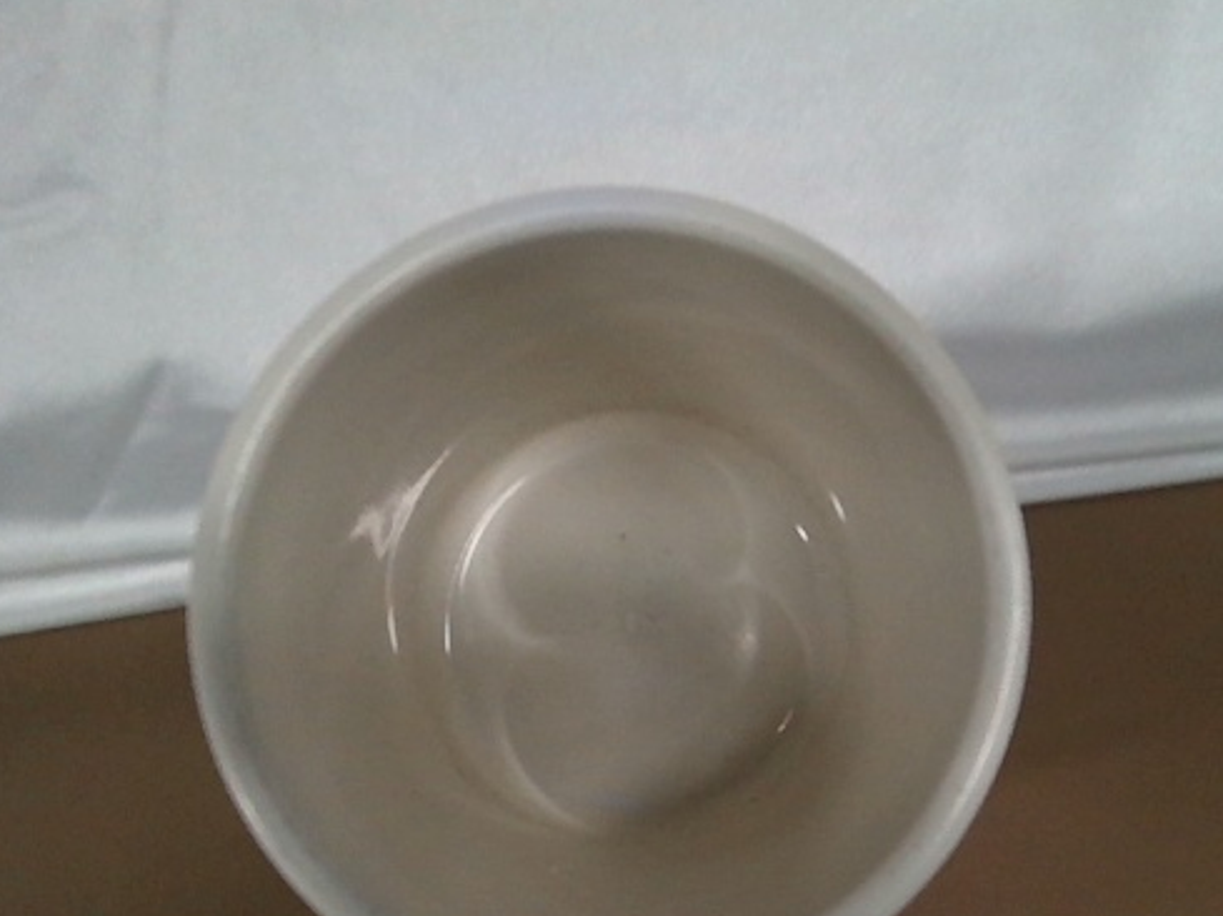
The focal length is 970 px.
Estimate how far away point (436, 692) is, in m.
0.16
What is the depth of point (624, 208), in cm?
13.0
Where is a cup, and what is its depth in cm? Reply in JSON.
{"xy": [608, 606], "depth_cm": 16.8}
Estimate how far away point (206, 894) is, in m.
0.28
